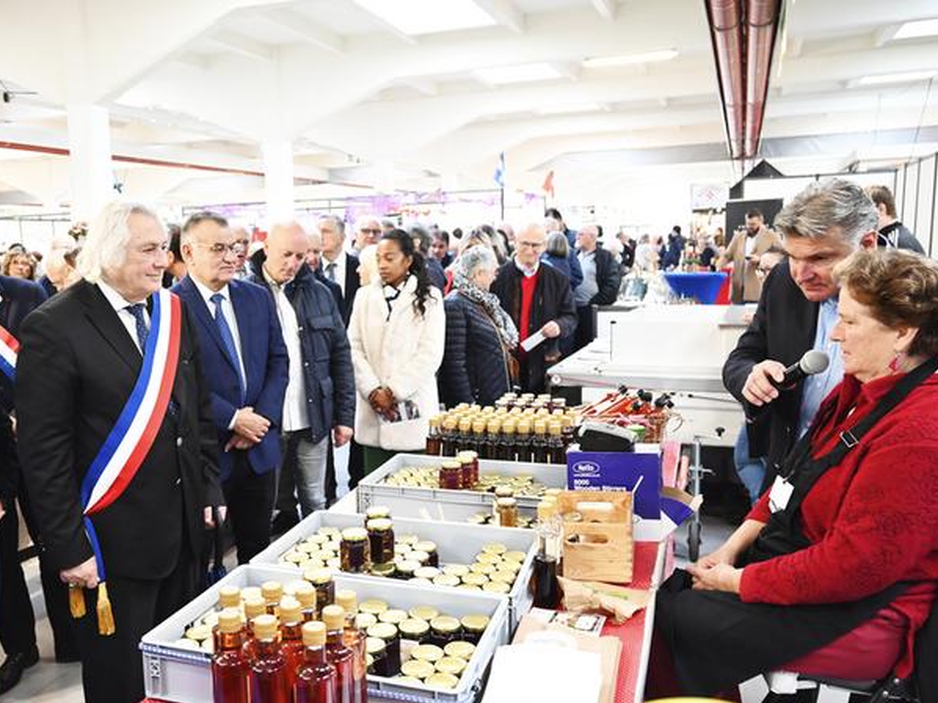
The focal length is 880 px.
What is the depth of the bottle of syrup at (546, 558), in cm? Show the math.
Opposite edges: (549, 494), (546, 608)
Physical size ≈ 25.7 cm
Size in pixels = √((549 - 546)² + (608 - 494)²) = 114 px
Distance = focal length × physical size / size in pixels = 880 × 25.7 / 114 = 198.4 cm
